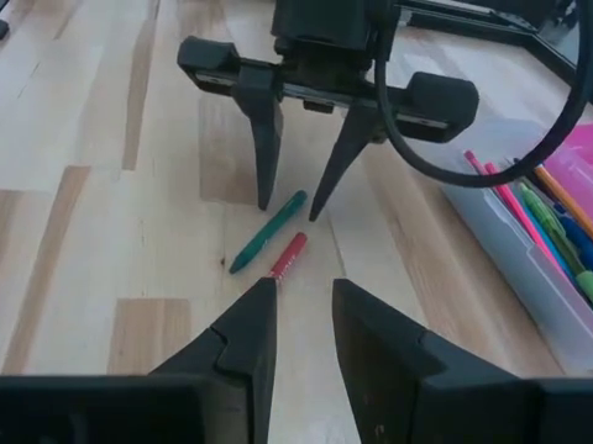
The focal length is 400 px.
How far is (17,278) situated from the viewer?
0.632 ft

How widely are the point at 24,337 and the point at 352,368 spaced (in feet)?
0.541

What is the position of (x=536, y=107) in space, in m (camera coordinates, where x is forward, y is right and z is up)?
(0.523, 0.300, 0.143)

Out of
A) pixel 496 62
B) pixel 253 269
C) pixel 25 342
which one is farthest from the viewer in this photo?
pixel 496 62

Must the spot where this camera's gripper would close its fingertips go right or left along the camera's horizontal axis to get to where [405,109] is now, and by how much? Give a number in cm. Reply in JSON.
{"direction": "right", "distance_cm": 6.3}

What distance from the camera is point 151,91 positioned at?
13.15 inches

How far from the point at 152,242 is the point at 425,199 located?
8.44 inches

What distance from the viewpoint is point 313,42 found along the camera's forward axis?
22.5cm

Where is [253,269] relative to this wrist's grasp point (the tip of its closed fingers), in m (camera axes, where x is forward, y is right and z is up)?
(0.127, -0.028, -0.009)

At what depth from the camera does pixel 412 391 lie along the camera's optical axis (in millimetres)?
62

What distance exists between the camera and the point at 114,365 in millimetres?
178

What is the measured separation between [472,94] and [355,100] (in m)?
0.067

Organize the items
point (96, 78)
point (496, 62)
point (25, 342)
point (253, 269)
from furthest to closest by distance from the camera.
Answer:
point (496, 62) → point (96, 78) → point (253, 269) → point (25, 342)

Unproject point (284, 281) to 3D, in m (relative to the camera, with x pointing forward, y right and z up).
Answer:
(0.237, -0.007, -0.035)

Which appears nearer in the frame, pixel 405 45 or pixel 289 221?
pixel 289 221

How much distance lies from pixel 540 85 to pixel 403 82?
0.242 metres

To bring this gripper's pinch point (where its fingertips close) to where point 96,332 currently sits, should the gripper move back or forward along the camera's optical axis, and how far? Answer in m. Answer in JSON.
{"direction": "forward", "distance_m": 0.077}

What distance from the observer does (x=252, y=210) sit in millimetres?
270

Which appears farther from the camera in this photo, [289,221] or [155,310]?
[289,221]

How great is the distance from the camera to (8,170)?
0.776 ft

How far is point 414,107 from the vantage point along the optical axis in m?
0.242

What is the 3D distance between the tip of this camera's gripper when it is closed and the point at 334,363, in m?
0.116

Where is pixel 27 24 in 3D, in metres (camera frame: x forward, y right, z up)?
(0.359, -0.254, 0.188)

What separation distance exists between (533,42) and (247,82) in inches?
24.89

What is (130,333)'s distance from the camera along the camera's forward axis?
0.190 metres

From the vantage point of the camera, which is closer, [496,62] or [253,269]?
[253,269]

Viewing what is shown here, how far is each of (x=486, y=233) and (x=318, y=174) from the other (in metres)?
0.129
